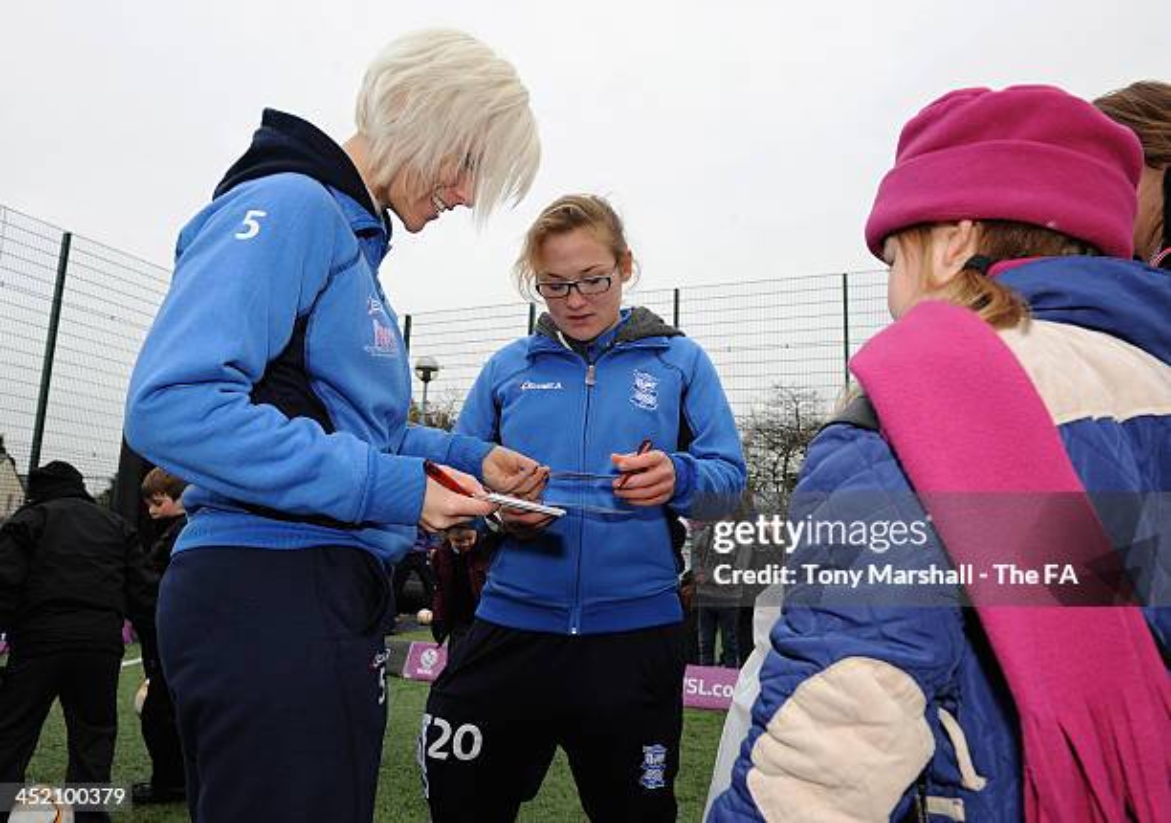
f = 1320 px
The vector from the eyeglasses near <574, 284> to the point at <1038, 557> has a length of 4 ft.
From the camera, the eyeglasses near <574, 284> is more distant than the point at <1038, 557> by 4 ft.
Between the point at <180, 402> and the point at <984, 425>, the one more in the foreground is the point at <984, 425>.
